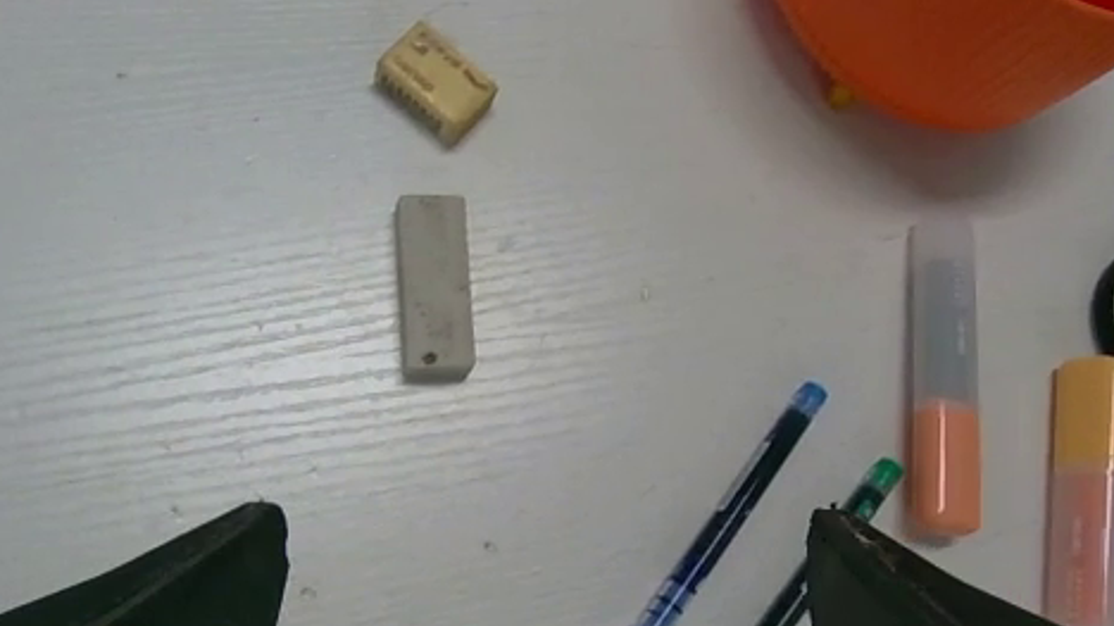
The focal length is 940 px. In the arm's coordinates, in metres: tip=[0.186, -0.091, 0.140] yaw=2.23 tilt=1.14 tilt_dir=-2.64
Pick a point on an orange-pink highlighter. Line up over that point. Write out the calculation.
Orange-pink highlighter: at (1086, 479)
Spot straight below the gripper: (410, 578)
Offset right in the image ≈ 0.237 m
Offset up in the image ≈ 0.040 m
Image right, in the arm's axes = (cos(yaw), sin(yaw)) = (cos(2.23), sin(2.23)) = (-0.612, 0.790)
Image up, in the arm's axes = (-sin(yaw), cos(yaw)) = (-0.790, -0.612)
Move = offset right × image right + offset up × image up = 0.237 × (-0.612, 0.790) + 0.040 × (-0.790, -0.612) = (-0.177, 0.163) m
New position = tip + move = (0.186, -0.091) + (-0.177, 0.163) = (0.009, 0.072) m
Length of the move = √((-0.177)² + 0.163²) = 0.241 m
Lined up to begin with (within 0.02 m)? 0.241 ≥ 0.02, so no
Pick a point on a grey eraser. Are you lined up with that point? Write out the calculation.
Grey eraser: at (432, 222)
Spot straight below the gripper: (410, 578)
Offset right in the image ≈ -0.001 m
Offset up in the image ≈ 0.105 m
Image right, in the arm's axes = (cos(yaw), sin(yaw)) = (cos(2.23), sin(2.23)) = (-0.612, 0.790)
Image up, in the arm's axes = (-sin(yaw), cos(yaw)) = (-0.790, -0.612)
Move = offset right × image right + offset up × image up = -0.001 × (-0.612, 0.790) + 0.105 × (-0.790, -0.612) = (-0.082, -0.065) m
New position = tip + move = (0.186, -0.091) + (-0.082, -0.065) = (0.104, -0.156) m
Length of the move = √((-0.082)² + (-0.065)²) = 0.105 m
Lined up (within 0.02 m)? 0.105 ≥ 0.02, so no
